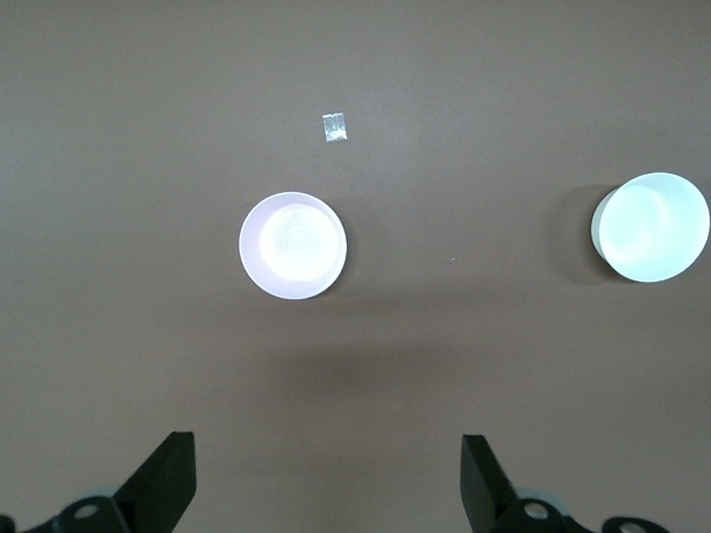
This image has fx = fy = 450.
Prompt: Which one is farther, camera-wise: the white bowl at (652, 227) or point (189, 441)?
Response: It would be the white bowl at (652, 227).

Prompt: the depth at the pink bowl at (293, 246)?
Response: Roughly 54.3 centimeters from the viewpoint.

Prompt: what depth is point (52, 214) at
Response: Point (52, 214) sits about 54.7 centimeters away.

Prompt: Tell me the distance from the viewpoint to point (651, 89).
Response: About 50.5 centimeters from the camera.

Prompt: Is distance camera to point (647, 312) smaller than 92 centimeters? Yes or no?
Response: Yes

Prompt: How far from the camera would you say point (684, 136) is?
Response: Depth: 51.1 centimeters.

